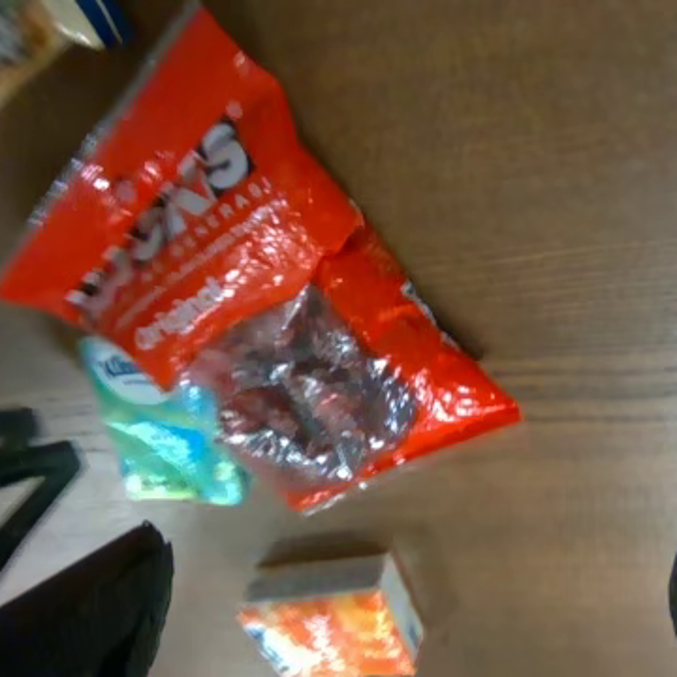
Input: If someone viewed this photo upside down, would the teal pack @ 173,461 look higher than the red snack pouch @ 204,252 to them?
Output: yes
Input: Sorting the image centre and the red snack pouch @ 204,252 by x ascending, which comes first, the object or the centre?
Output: the object
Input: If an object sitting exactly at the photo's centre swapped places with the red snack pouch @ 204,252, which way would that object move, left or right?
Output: left
